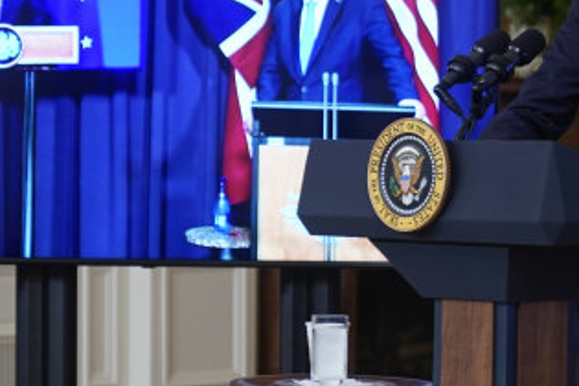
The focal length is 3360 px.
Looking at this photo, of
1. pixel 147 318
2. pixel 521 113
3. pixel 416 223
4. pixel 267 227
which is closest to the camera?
pixel 416 223

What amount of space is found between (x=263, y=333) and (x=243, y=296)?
0.92 ft

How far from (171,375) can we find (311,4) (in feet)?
18.4

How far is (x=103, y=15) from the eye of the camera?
7771mm

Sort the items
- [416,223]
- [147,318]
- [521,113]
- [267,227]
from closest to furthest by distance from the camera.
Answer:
[416,223] → [521,113] → [267,227] → [147,318]

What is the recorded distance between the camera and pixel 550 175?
4.87m

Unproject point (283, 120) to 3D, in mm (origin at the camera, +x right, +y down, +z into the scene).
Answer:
(-13, -167, 7744)

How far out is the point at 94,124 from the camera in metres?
7.80

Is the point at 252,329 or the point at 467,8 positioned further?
the point at 252,329

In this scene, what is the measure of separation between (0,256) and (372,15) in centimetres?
103

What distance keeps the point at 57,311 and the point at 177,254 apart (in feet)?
1.52

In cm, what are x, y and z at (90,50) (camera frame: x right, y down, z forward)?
(-46, -33, 777)

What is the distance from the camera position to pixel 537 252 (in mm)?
5139

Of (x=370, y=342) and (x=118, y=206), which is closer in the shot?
(x=118, y=206)

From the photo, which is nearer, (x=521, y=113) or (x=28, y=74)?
(x=521, y=113)

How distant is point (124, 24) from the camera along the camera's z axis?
25.5ft

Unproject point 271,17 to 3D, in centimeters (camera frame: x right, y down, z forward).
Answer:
(-4, -40, 774)

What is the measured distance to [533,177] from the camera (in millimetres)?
4890

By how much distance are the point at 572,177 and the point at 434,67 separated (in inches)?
113

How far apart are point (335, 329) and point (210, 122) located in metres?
0.88

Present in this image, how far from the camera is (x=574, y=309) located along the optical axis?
6.27m

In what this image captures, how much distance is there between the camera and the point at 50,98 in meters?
7.80

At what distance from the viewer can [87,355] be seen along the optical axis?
42.7 feet
